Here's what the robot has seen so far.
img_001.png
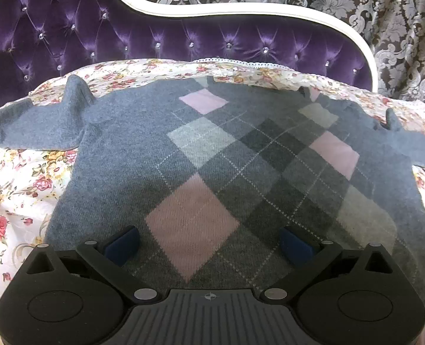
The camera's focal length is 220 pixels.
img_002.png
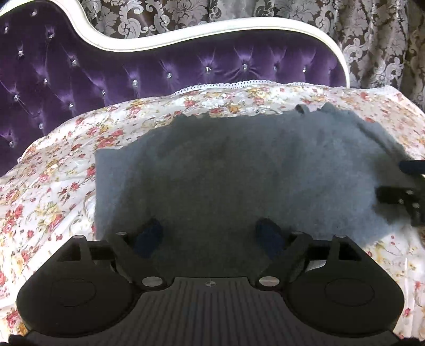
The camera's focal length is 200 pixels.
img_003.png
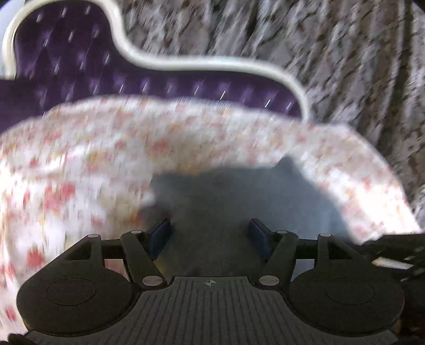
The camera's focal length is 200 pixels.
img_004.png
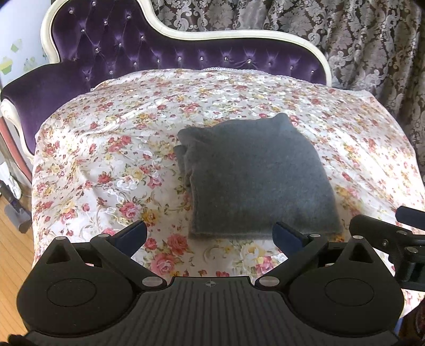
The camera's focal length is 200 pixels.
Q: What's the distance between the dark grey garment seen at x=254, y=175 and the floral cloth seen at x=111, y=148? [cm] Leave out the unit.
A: 25
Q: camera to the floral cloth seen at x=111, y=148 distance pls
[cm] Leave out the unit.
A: 32
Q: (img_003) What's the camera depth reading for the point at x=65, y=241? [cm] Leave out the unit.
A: 14
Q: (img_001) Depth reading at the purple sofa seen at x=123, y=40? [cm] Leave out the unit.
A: 48
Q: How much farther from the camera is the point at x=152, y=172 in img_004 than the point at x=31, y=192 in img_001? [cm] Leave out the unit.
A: 15
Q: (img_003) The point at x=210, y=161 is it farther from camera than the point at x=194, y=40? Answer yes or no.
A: No.
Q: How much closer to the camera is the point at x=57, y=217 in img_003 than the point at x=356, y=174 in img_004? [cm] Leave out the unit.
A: 15
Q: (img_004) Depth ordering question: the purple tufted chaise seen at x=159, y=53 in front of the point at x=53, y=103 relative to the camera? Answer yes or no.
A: No.
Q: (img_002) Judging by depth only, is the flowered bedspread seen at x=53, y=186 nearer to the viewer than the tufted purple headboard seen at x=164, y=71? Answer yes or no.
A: Yes.
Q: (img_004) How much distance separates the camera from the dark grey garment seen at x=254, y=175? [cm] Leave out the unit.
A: 22
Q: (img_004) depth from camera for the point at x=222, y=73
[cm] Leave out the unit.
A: 64
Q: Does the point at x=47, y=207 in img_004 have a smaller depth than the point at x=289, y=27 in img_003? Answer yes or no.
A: Yes.
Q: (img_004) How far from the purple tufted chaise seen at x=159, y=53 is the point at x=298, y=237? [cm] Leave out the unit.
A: 83
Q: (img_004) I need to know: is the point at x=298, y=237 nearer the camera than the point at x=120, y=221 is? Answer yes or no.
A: Yes.
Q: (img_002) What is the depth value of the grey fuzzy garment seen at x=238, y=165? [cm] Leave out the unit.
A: 20
